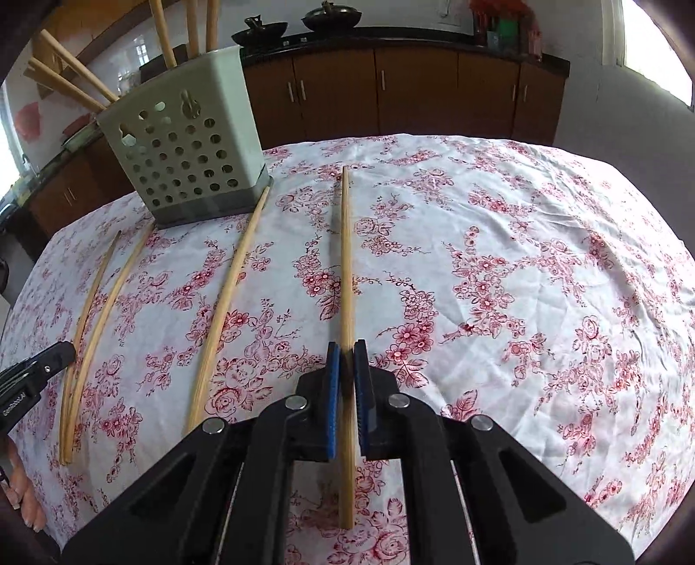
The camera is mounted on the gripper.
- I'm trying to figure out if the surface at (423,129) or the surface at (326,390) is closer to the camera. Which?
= surface at (326,390)
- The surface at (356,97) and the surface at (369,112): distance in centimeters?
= 10.7
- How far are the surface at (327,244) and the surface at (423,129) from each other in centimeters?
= 134.8
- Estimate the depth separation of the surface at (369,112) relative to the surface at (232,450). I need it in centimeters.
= 107.4
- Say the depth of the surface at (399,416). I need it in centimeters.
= 7.2
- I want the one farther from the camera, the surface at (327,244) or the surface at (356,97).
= surface at (356,97)
